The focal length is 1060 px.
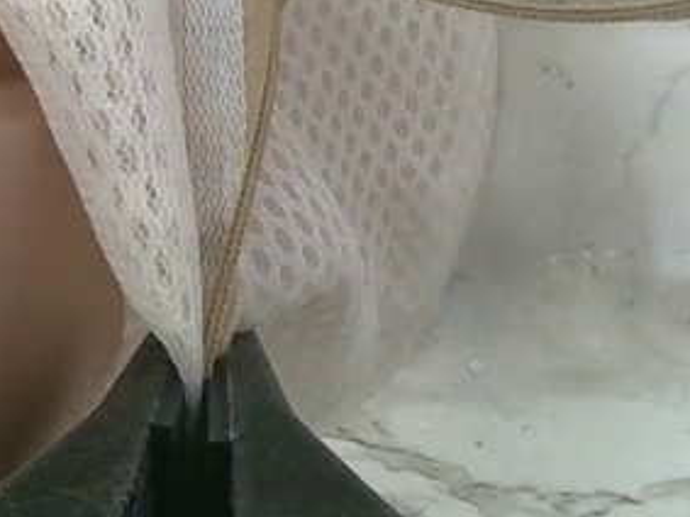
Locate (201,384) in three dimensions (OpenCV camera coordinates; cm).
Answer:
(-1.7, 1.4, 12.0)

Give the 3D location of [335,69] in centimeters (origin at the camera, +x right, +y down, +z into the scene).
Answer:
(-0.2, -3.2, 18.0)

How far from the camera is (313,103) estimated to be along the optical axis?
0.581 feet

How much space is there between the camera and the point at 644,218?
0.202m

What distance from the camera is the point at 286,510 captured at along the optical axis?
0.272ft

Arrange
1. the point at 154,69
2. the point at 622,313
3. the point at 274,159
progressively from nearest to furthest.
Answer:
the point at 154,69
the point at 274,159
the point at 622,313

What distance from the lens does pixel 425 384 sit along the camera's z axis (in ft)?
0.759

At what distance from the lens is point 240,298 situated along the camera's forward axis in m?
0.151

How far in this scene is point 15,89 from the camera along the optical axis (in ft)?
0.449

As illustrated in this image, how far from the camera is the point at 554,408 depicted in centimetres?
22.1

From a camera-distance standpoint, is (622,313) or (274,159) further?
(622,313)

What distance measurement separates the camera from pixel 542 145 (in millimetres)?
206

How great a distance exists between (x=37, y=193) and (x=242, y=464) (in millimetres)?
59

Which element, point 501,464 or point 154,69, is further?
point 501,464

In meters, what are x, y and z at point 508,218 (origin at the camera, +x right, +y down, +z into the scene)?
(0.032, -0.008, 0.213)

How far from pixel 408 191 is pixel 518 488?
0.237 feet

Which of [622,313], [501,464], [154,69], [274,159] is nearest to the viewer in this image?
[154,69]

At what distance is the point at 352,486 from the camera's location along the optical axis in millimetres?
90

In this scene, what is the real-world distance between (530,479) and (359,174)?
81 mm

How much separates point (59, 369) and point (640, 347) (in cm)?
11.8

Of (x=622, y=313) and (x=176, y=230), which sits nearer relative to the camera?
(x=176, y=230)
